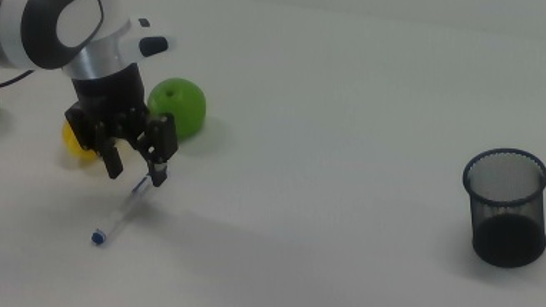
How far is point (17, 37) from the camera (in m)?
0.839
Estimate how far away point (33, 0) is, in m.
0.842
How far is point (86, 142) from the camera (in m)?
1.083
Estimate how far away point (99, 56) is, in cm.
96.2
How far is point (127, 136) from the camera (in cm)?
104.0
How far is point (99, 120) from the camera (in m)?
1.041
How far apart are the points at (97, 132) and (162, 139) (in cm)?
9.0
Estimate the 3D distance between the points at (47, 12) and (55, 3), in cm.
1.2
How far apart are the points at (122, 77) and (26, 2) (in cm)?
18.1
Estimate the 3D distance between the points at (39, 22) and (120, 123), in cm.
22.3
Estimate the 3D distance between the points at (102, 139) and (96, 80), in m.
0.101
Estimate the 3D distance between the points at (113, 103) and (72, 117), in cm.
9.8
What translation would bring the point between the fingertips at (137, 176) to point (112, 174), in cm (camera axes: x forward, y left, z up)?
0.1, 3.3, 0.2
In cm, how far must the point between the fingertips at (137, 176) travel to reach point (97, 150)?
6.0
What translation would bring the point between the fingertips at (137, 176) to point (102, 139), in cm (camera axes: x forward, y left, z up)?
-4.2, 3.3, 5.1
